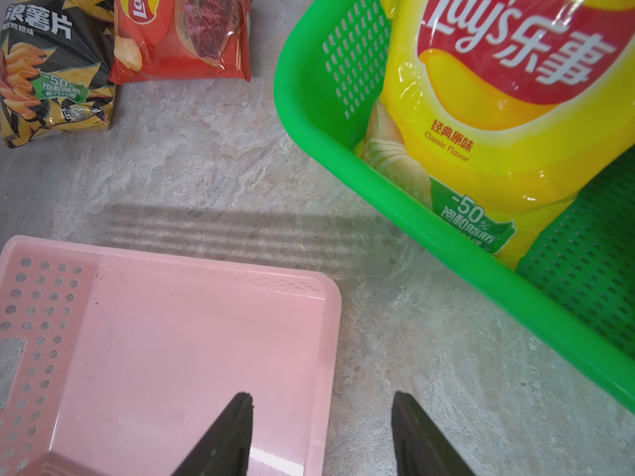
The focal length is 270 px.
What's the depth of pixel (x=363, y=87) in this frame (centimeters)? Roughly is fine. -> 25 cm
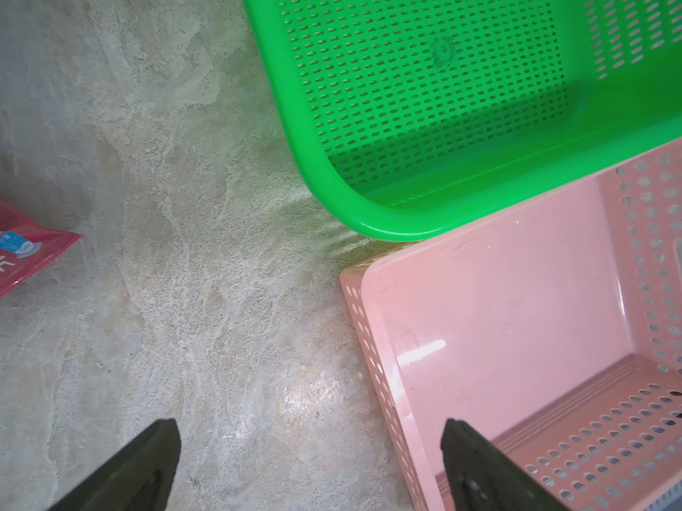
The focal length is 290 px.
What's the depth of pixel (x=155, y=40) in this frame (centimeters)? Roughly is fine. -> 20 cm
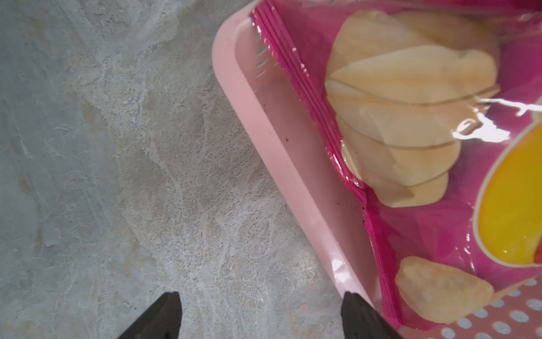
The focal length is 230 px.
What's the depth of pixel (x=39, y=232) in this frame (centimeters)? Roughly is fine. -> 17 cm
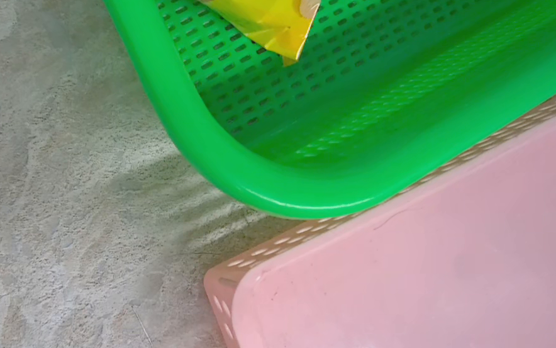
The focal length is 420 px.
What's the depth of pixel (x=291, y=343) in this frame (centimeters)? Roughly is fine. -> 25 cm
